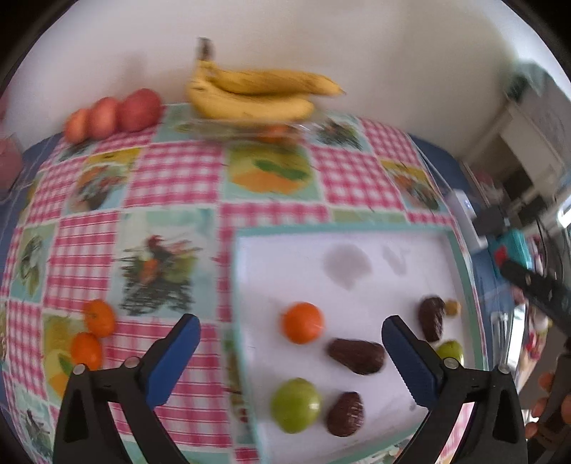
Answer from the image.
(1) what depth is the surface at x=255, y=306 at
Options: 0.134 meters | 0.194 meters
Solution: 0.194 meters
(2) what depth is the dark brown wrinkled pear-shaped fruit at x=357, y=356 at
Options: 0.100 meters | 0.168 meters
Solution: 0.168 meters
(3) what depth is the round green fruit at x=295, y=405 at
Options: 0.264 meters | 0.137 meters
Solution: 0.137 meters
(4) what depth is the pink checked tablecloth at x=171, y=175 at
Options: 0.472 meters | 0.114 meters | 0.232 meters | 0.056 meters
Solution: 0.232 meters
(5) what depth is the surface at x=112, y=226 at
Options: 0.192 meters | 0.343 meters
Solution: 0.192 meters
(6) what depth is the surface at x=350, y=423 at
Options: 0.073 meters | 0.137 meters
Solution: 0.137 meters
